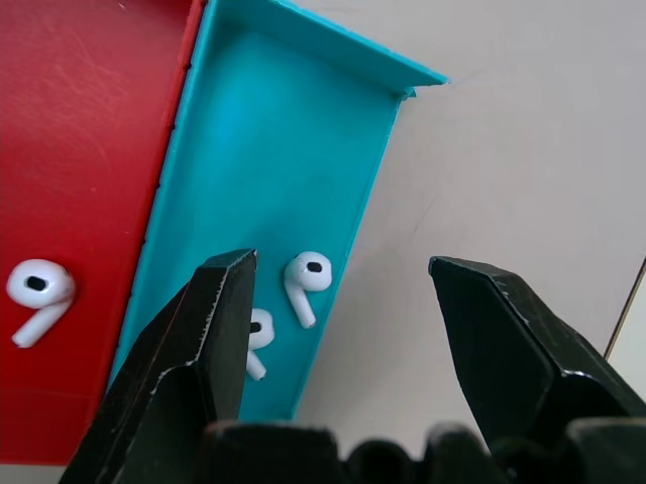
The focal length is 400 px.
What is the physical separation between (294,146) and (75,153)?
0.071 metres

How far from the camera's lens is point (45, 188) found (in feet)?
0.412

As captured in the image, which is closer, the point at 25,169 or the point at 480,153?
the point at 25,169

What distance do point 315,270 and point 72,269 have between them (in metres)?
0.082

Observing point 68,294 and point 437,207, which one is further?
point 437,207

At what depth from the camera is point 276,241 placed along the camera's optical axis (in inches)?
5.86

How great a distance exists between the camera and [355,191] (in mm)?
153

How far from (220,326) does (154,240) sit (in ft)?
0.249

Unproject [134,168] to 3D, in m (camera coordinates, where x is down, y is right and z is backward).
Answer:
(-0.023, -0.060, -0.130)

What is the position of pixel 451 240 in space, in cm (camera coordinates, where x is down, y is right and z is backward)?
(0.1, 5.6, -17.0)

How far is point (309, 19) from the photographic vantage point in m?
0.107

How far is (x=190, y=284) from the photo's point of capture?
7.5 cm

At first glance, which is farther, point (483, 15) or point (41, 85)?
point (483, 15)

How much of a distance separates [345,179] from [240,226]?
0.043 metres

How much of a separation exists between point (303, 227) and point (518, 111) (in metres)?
0.103

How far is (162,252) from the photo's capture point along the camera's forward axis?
13.5 cm

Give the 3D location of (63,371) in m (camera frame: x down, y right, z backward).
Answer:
(0.046, -0.088, -0.136)

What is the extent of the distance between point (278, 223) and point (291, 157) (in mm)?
24

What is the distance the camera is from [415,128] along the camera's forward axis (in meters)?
0.154

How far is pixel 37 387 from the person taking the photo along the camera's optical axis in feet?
0.443

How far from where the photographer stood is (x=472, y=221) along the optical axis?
172mm
